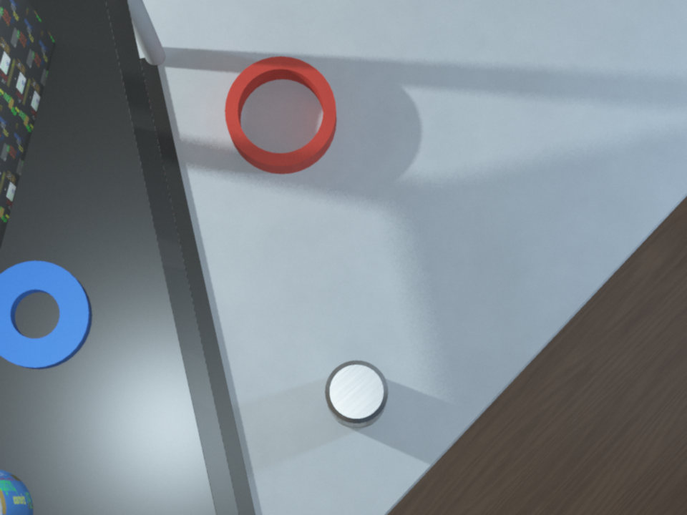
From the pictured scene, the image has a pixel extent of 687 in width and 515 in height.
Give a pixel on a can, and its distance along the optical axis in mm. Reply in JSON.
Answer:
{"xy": [356, 394], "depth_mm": 1806}

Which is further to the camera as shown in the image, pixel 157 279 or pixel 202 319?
pixel 202 319

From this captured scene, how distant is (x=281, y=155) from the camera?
191.6 centimetres

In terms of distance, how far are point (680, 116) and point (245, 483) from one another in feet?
1.690

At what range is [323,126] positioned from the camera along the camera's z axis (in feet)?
6.295

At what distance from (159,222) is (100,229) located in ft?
0.878

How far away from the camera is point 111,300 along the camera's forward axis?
1414 mm

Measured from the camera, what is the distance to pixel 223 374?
1.937 meters

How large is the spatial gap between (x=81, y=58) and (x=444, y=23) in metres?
0.612

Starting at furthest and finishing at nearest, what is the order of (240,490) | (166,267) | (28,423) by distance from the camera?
(240,490), (166,267), (28,423)

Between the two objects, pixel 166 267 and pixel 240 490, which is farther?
pixel 240 490

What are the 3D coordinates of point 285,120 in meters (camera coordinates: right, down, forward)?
(-0.052, -0.125, 1.968)

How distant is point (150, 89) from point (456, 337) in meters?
0.358

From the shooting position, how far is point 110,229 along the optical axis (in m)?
1.420

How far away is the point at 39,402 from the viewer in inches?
55.40

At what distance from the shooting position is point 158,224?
66.39 inches

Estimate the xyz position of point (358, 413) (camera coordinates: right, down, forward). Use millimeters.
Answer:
(12, 130, 1804)

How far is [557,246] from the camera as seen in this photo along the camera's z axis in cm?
195.4
